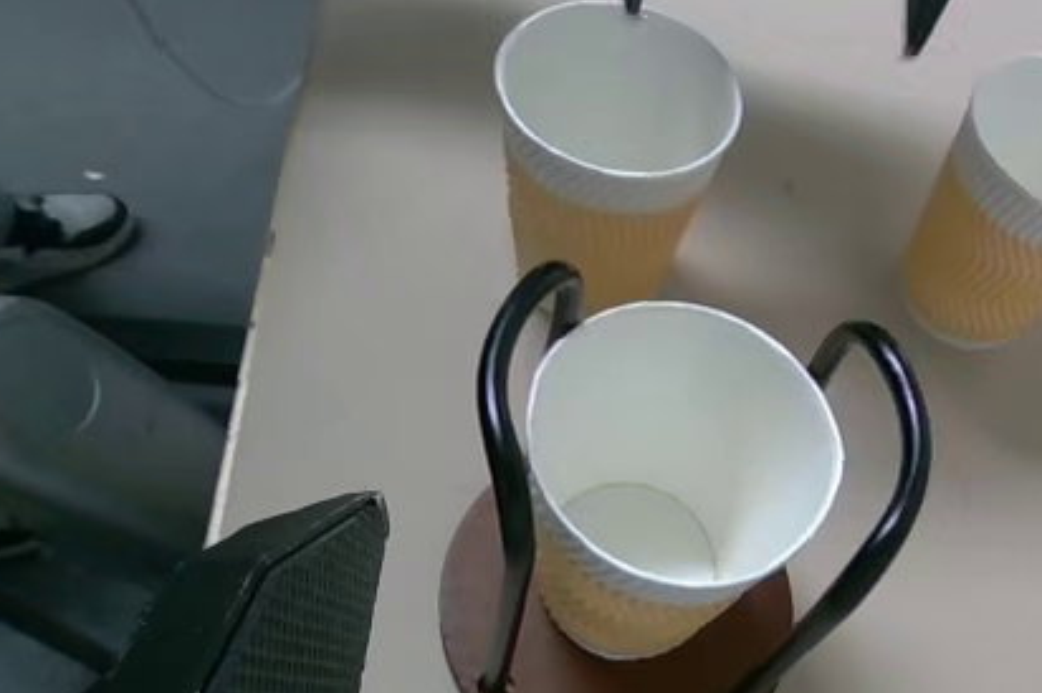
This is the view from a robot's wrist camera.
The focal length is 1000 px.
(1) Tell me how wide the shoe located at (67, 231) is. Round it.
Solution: About 9 centimeters, judging by the image.
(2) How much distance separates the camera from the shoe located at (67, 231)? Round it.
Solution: 117 centimeters from the camera.
